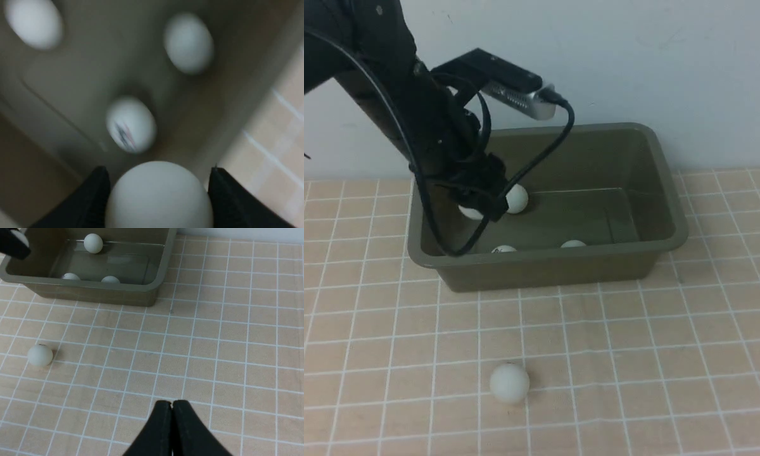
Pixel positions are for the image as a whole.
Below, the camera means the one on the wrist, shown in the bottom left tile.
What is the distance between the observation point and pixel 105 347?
52.5cm

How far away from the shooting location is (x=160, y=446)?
0.080 meters

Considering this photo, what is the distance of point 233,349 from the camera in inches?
19.24

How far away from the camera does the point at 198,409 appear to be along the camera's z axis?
0.447 m

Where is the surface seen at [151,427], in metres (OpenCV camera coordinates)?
(0.000, 0.027, 0.091)

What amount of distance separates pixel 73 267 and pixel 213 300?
31.0 centimetres

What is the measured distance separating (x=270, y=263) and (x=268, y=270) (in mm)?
18

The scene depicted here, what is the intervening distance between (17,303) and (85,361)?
8.35 inches

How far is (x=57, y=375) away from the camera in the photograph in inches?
20.15

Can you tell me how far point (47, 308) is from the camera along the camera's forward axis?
1.932 ft

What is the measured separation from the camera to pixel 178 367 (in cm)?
48.6

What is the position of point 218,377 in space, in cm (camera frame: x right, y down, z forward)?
(11.0, 5.9, 46.7)

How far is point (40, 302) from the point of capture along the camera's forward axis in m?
0.598

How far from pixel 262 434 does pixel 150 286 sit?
0.929ft

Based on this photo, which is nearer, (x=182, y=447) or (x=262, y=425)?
(x=182, y=447)

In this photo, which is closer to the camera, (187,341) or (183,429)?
(183,429)

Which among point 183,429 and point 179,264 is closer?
point 183,429
